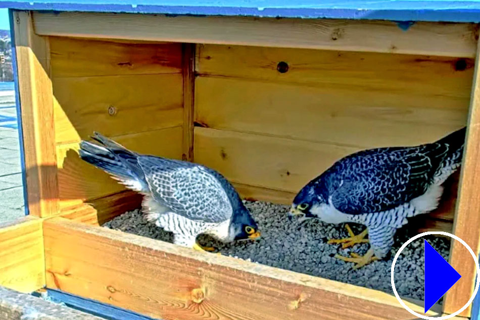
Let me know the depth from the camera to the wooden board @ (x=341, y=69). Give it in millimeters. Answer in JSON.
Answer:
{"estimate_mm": 1891}
